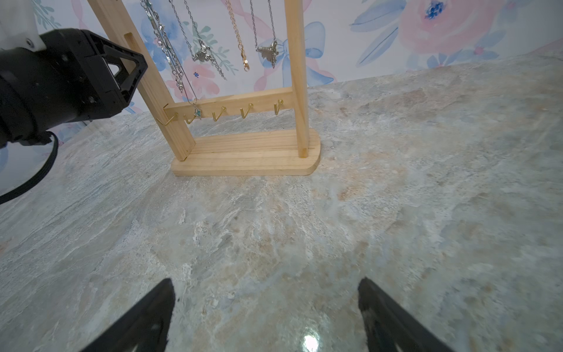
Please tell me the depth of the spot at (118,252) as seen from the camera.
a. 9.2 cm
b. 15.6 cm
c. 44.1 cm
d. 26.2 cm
d.
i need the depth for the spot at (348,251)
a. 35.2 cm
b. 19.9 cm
b.
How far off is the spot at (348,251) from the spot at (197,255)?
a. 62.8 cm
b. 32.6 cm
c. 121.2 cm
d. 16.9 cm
d.
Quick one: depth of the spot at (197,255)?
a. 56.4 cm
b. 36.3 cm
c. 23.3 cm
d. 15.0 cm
c.
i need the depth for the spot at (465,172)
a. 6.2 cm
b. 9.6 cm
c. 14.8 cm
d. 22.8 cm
d.
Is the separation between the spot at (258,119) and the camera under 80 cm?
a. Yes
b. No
a.
